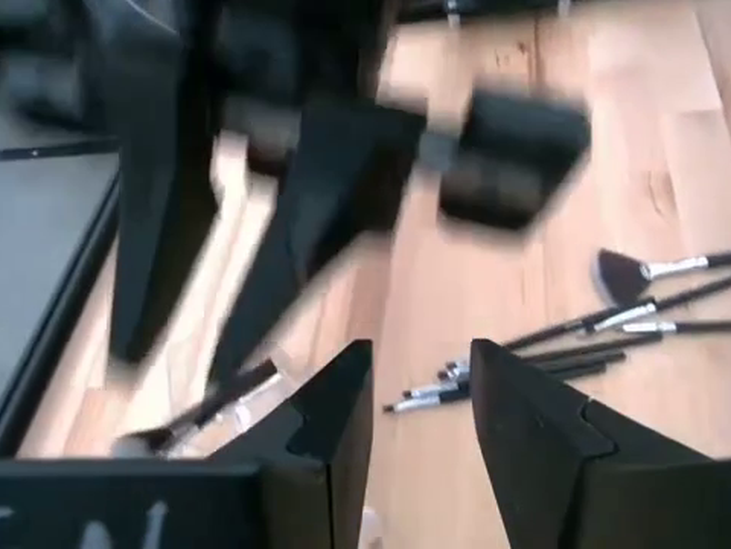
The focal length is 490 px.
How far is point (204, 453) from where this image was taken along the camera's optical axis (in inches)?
13.47

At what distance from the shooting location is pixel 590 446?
2.35 inches

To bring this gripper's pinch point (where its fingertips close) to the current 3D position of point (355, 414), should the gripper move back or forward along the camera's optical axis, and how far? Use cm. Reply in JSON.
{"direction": "back", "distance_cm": 3.3}

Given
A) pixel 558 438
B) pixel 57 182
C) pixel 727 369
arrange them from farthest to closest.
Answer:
pixel 57 182 → pixel 727 369 → pixel 558 438

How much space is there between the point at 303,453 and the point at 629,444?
0.04 metres

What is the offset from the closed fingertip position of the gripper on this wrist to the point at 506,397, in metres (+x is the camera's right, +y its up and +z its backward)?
(0.010, 0.000, 0.029)

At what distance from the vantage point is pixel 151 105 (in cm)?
12.9

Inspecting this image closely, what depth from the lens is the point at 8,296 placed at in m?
1.77

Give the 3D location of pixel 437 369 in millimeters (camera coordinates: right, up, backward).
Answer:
(49, -64, -330)

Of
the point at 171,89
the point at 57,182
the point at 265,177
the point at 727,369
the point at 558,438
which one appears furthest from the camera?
the point at 57,182

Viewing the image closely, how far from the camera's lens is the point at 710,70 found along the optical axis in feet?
1.31

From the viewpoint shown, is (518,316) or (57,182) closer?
(518,316)

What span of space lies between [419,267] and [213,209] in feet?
0.76

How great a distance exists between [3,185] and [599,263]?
98.71 inches

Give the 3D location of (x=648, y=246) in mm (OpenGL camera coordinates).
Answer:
(196, 20, -335)

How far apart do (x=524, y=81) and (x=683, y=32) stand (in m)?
0.14

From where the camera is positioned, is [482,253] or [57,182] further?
[57,182]

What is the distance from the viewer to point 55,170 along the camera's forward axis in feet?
6.90

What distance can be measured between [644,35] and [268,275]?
471mm

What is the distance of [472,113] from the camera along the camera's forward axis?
0.13 m

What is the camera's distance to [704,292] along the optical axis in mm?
307

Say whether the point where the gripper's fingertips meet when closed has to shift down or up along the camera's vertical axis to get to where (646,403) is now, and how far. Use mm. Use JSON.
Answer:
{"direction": "down", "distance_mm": 56}

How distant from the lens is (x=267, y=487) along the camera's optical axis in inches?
1.50

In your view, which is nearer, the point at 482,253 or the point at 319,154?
the point at 319,154

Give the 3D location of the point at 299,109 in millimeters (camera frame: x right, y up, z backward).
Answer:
(-20, 50, -149)

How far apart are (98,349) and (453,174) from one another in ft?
1.23

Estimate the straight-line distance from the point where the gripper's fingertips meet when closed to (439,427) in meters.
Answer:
0.22
